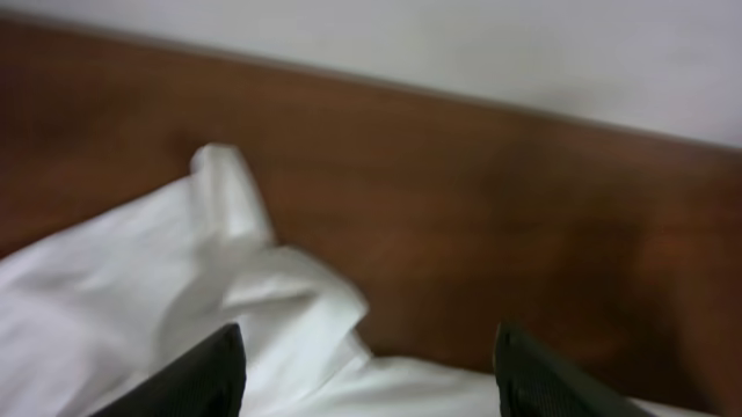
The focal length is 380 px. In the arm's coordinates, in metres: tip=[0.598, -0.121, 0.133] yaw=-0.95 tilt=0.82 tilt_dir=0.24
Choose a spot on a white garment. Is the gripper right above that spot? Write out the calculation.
White garment: at (132, 283)
Where the gripper would land: (287, 331)
Error right in the picture ≈ -0.081 m
Error up in the picture ≈ 0.023 m
Picture right, in the arm's axes = (cos(yaw), sin(yaw)) = (cos(-0.95), sin(-0.95)) = (0.582, -0.813)
Picture up, in the arm's axes = (-sin(yaw), cos(yaw)) = (0.813, 0.582)
Move = error right × picture right + error up × picture up = -0.081 × (0.582, -0.813) + 0.023 × (0.813, 0.582) = (-0.028, 0.079) m
New position = tip + move = (0.598, -0.121) + (-0.028, 0.079) = (0.570, -0.042) m
Length of the move = √((-0.028)² + 0.079²) = 0.084 m
Lined up (within 0.02 m)? 0.084 ≥ 0.02, so no
